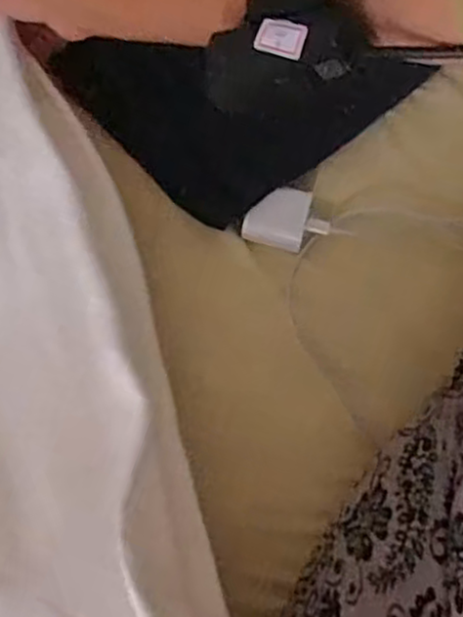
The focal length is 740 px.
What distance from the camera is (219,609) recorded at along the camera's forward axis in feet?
1.302

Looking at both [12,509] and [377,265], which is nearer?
[12,509]

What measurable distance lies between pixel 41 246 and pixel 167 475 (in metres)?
0.158

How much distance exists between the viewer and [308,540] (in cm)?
48.2

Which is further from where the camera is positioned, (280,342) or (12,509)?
(280,342)

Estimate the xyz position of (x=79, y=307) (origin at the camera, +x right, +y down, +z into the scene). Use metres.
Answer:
(-0.091, -0.002, 0.440)

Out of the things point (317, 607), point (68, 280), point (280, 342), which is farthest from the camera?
point (280, 342)

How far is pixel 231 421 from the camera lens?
49.9cm

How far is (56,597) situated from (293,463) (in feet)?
0.567

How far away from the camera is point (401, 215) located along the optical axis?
534mm

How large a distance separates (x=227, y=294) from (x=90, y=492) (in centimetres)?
17.2

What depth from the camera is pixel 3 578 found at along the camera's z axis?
1.314 ft

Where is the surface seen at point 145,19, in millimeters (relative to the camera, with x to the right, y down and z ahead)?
(-47, -160, 388)

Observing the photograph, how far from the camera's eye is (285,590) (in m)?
0.475

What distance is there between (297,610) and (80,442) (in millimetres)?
144

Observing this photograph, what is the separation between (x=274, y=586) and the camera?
47.6 cm

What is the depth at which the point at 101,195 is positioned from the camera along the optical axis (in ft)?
1.537

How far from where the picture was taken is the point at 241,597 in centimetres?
47.1

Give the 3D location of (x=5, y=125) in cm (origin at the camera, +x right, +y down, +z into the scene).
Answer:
(-15.0, -12.2, 46.9)

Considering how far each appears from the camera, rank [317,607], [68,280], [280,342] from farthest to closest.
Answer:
1. [280,342]
2. [68,280]
3. [317,607]

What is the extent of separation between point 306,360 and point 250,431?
0.063 meters

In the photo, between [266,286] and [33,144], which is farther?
[266,286]

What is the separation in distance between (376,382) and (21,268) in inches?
9.84
